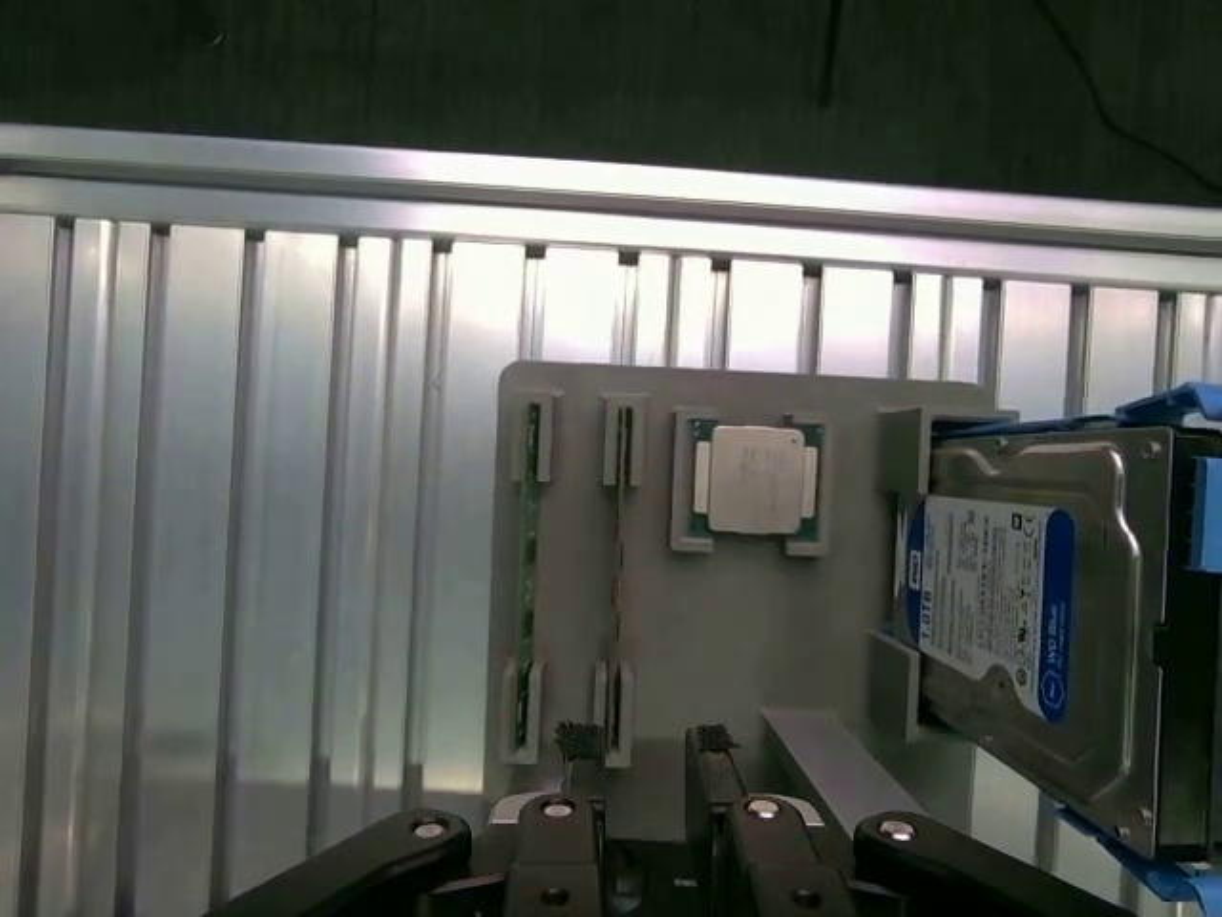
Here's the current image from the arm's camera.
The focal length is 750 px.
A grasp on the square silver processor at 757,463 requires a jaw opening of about 4 centimeters.
